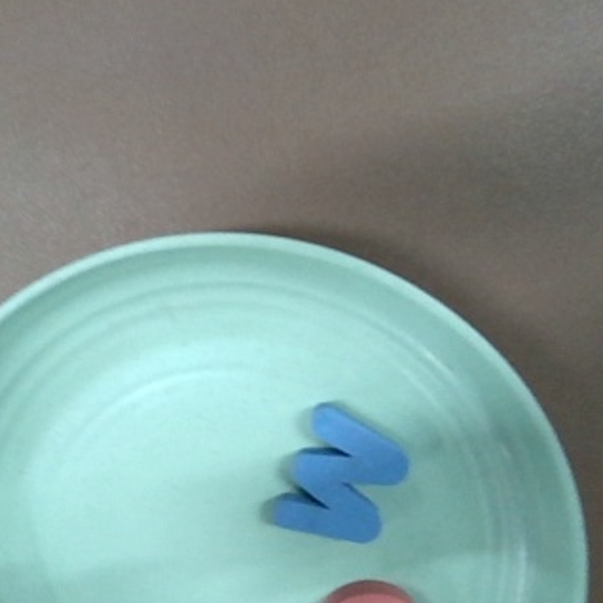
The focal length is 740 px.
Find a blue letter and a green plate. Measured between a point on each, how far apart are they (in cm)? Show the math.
Blue letter: pixel (338, 476), depth: about 21.3 cm
Green plate: pixel (86, 461), depth: about 22.8 cm
Difference in the image plane: about 7.6 cm
Depth difference = 22.8 - 21.3 = 1.5 cm
Distance = sqrt(difference in the image plane^2 + depth difference^2) = sqrt(7.6^2 + 1.5^2) = 7.7 cm
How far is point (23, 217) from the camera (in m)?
0.215
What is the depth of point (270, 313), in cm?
20.7
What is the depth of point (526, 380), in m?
0.213
